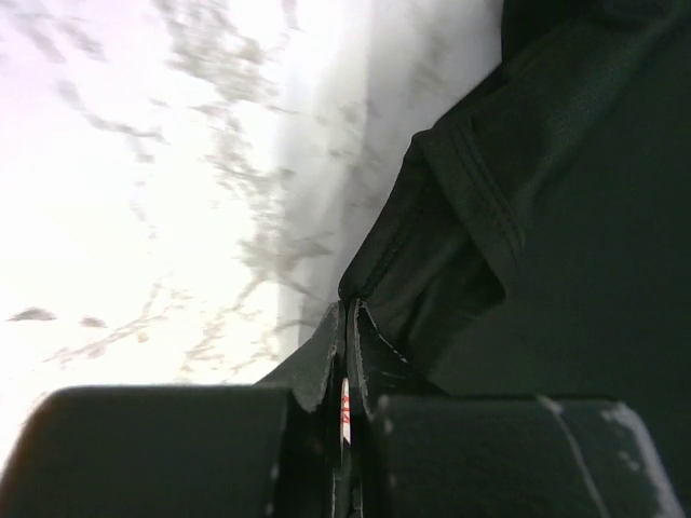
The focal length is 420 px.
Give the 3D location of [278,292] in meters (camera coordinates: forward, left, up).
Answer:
(0.171, 0.030, -0.013)

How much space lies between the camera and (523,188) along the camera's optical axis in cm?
14.3

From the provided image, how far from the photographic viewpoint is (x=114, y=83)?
134mm

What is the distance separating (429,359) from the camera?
0.179 m

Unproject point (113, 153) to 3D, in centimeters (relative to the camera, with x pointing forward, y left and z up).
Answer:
(14.2, 8.0, 3.6)

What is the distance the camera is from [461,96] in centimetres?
15.2

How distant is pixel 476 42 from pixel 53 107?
142 mm

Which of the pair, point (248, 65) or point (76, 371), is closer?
point (248, 65)

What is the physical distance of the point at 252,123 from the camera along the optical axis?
0.145 metres

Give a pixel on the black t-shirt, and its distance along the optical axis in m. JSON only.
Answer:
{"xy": [561, 216], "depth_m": 0.160}

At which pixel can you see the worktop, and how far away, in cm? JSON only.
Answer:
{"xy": [163, 162], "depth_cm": 14.5}

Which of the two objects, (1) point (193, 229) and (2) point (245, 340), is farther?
(2) point (245, 340)

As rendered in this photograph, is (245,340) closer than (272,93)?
No

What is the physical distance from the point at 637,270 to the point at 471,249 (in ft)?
0.242

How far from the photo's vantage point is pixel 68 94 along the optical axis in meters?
0.133

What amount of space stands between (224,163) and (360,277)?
0.206 ft

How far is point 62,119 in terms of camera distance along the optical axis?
0.444 ft

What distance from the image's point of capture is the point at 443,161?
5.62 inches

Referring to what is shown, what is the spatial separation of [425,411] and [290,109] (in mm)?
132
